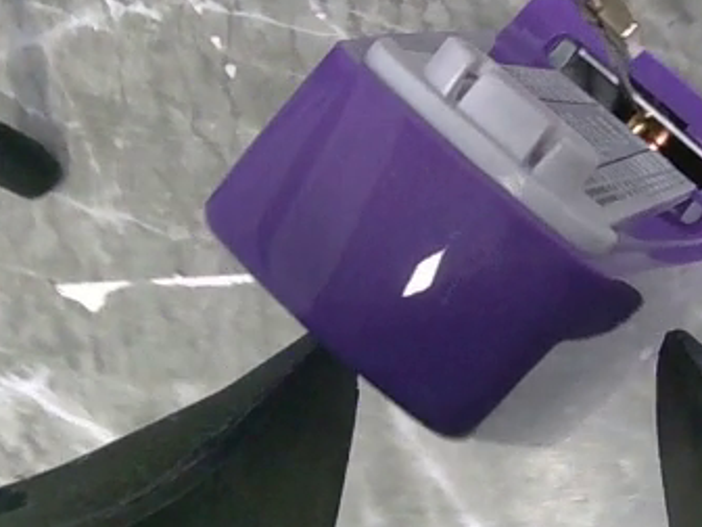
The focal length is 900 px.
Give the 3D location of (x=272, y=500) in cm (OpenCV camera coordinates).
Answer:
(-0.8, 2.6, 10.4)

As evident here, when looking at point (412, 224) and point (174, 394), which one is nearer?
point (412, 224)

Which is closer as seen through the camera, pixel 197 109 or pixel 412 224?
pixel 412 224

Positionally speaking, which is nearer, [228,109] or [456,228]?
[456,228]

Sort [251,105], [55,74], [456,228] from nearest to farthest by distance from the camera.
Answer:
[456,228], [251,105], [55,74]

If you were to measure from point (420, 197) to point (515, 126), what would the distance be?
1.6cm

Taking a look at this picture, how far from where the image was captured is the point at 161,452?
97 millimetres

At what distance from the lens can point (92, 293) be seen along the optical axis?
0.333 metres

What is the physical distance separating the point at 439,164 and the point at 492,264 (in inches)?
0.55

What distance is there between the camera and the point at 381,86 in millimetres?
114

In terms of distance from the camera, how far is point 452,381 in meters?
0.109

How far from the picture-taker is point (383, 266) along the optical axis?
0.112 metres

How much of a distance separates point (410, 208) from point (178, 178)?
8.69 inches

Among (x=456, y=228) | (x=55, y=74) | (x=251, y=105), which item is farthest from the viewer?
(x=55, y=74)

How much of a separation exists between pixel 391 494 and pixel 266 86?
141 millimetres

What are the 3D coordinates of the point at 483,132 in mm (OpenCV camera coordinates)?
(17, -16, 112)

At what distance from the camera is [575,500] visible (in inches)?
11.13

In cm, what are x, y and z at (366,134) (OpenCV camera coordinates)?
(0.2, -1.6, 11.4)

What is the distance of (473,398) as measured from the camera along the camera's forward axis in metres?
0.108

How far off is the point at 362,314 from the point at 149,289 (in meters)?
0.224

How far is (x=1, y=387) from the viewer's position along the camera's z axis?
346 millimetres

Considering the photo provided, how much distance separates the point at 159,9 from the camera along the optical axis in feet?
1.054

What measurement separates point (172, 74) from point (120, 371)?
102 mm
